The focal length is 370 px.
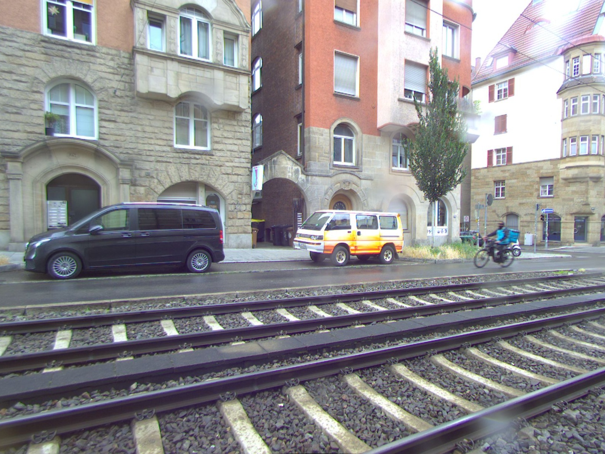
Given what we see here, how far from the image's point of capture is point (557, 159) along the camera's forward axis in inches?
1281

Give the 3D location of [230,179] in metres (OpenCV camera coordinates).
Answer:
(-3.04, -1.95, 16.04)

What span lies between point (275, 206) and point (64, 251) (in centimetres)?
1276

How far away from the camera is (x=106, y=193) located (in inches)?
546

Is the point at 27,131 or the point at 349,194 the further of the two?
the point at 349,194

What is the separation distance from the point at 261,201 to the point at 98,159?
1062 cm

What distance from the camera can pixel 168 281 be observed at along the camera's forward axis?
8.70 meters

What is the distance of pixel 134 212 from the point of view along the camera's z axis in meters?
10.1

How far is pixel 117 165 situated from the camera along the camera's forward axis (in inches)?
543

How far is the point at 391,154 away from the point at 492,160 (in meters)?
20.5

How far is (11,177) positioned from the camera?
1236 centimetres

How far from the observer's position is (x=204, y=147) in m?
15.7

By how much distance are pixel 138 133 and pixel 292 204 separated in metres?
7.13

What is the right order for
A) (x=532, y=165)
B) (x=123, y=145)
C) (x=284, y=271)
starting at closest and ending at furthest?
(x=284, y=271), (x=123, y=145), (x=532, y=165)

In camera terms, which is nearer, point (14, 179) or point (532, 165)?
point (14, 179)

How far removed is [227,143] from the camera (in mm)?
15883

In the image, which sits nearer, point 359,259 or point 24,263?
point 24,263

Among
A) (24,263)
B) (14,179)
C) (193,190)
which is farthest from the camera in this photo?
(193,190)

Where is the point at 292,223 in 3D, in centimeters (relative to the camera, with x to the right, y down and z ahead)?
(-49, -15, 1797)

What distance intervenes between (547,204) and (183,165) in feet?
93.5

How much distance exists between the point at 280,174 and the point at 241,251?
4178mm

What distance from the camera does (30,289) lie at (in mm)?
7698

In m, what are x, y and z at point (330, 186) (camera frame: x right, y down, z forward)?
(1.38, -1.94, 18.40)
